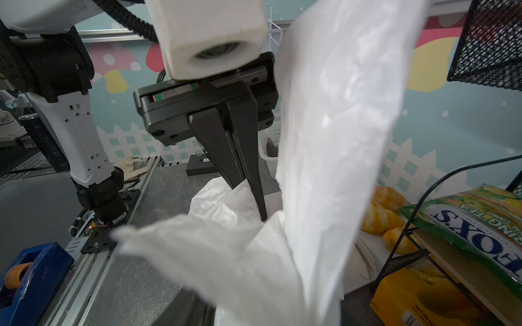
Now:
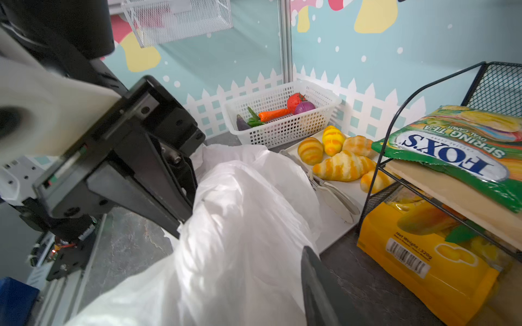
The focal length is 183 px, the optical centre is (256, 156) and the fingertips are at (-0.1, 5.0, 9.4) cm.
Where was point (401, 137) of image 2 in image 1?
[434, 209]
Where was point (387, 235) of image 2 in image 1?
[404, 305]
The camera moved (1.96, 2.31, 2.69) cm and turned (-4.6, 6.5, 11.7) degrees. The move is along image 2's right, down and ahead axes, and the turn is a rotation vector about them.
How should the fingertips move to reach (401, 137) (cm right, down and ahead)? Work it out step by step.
Match in image 1: (434, 209)
Lens distortion: small, but non-square pixels can throw off triangulation
Estimated depth: about 23.9 cm
Right of the camera: about 19.0 cm
Down from the camera: about -2.3 cm
From the fingertips = (right, down, depth) - fingertips = (19.0, -2.3, 23.9) - (-0.1, 5.0, 9.4) = (19.1, -7.3, 14.5) cm
Would closing now pinch that exact spot? no
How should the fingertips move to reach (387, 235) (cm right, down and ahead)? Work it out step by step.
Match in image 1: (404, 305)
Lens distortion: small, but non-square pixels can throw off triangulation
Estimated depth: about 26.4 cm
Right of the camera: about 18.9 cm
Down from the camera: about 10.8 cm
From the fingertips = (right, down, depth) - fingertips = (18.9, 10.8, 26.4) - (-0.1, 5.0, 9.4) = (19.0, 5.8, 17.0) cm
Would closing now pinch that exact spot? no
